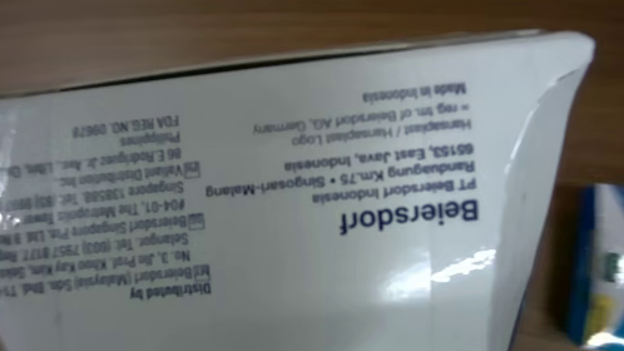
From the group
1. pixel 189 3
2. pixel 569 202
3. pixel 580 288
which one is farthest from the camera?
pixel 189 3

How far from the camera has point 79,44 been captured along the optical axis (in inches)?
14.95

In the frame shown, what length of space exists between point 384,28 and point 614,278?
245 millimetres

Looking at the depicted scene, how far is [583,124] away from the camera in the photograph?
29.9 centimetres

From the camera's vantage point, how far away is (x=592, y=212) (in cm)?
26.9

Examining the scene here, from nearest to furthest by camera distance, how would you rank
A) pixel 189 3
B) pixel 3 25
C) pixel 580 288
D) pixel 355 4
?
pixel 580 288 → pixel 355 4 → pixel 189 3 → pixel 3 25

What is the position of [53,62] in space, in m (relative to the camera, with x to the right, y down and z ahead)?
(-0.238, -0.104, 0.382)

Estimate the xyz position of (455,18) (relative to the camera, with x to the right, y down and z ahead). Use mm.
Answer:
(115, -125, 325)

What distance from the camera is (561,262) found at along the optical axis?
29.0cm

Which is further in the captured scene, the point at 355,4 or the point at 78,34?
the point at 78,34

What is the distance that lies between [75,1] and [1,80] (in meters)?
0.102

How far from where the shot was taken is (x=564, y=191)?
0.296 meters

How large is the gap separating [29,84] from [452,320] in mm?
443

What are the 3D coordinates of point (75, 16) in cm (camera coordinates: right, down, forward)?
(-21.7, -14.6, 38.4)

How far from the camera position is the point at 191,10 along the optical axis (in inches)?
14.36

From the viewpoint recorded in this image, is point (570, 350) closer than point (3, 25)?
Yes

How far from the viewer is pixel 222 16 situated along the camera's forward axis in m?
0.359

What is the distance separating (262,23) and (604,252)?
1.014 feet

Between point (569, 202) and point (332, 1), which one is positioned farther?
point (332, 1)

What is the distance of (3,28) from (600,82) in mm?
523

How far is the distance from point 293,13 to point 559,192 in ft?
0.834

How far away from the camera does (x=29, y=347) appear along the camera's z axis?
5.8 centimetres

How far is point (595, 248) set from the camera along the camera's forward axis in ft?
0.854
